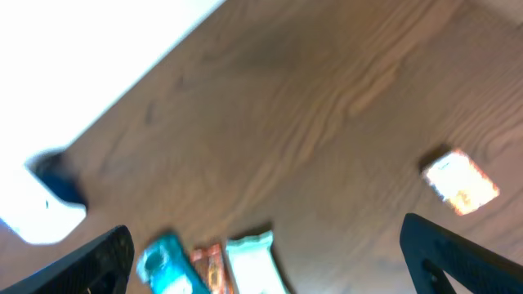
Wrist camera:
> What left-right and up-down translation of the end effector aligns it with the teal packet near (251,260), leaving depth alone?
0.5 inches to the left, 9.7 inches down
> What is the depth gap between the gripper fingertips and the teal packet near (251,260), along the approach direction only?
around 8.4 inches
